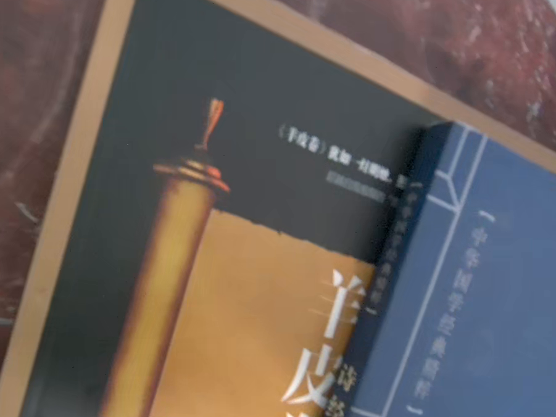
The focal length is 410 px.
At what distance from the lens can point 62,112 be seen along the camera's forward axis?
8.5cm

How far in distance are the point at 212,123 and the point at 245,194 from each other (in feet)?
0.055

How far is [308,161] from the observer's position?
104 millimetres

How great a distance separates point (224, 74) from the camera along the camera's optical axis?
9.6 centimetres

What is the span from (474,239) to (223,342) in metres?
0.063

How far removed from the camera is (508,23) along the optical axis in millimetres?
154

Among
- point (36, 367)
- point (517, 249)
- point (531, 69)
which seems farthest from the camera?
point (531, 69)

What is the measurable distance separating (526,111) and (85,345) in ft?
0.494

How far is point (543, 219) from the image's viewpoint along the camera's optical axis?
0.123m

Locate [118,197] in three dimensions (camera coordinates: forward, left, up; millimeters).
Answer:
(84, 34, 2)

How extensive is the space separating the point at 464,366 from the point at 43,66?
0.119m

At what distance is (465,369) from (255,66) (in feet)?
0.277

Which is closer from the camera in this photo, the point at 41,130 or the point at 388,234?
the point at 41,130

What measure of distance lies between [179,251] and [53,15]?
57mm

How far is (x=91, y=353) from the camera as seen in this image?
81mm

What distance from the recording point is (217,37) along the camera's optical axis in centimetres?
9.6

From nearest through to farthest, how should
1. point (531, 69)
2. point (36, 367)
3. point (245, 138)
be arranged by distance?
point (36, 367) < point (245, 138) < point (531, 69)

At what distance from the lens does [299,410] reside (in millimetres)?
104

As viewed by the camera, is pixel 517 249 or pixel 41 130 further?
pixel 517 249

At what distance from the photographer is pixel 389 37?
13.2cm

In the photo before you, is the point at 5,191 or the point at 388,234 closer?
the point at 5,191

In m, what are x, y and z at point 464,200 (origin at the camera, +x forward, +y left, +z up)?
(0.112, -0.040, 0.001)

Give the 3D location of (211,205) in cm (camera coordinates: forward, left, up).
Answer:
(9.3, 1.5, 0.1)
